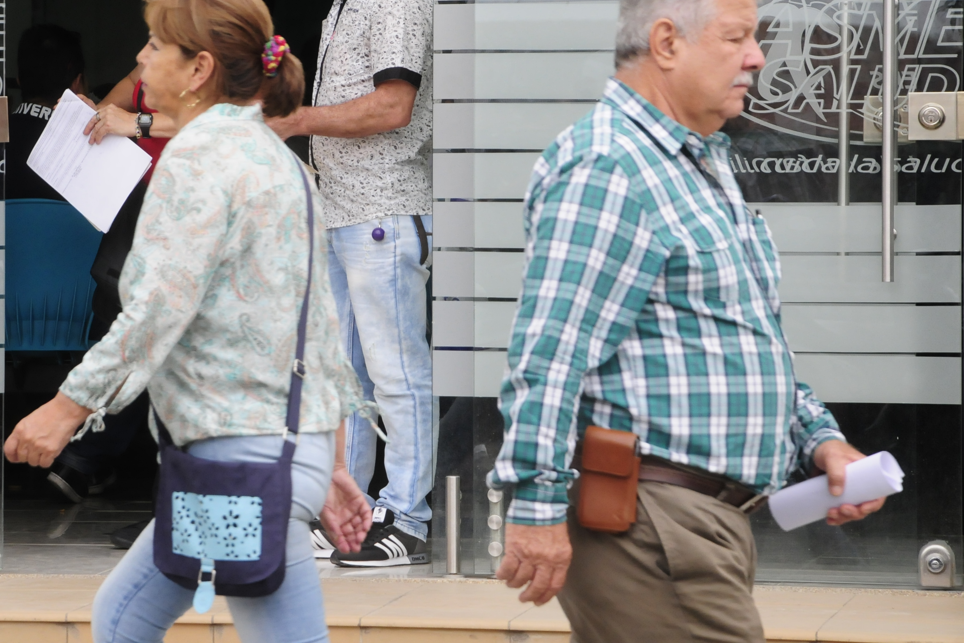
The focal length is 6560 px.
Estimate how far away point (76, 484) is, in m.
17.845
